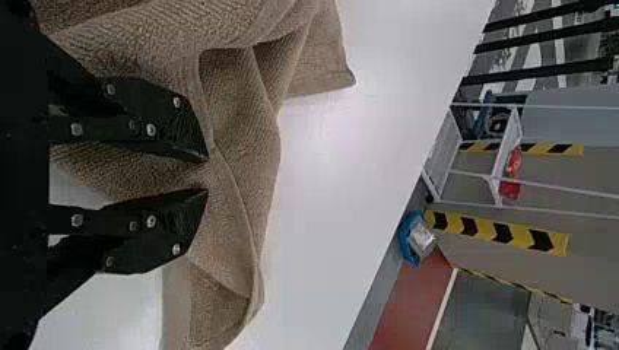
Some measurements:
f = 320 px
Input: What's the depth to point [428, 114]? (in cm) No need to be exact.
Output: 43 cm.
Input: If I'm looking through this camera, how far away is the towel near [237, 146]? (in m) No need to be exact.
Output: 0.22 m.
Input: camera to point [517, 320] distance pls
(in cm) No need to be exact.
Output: 477 cm.
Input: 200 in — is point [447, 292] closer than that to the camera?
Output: Yes.
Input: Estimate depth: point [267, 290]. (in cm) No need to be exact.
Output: 26 cm.
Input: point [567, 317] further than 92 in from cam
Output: Yes.
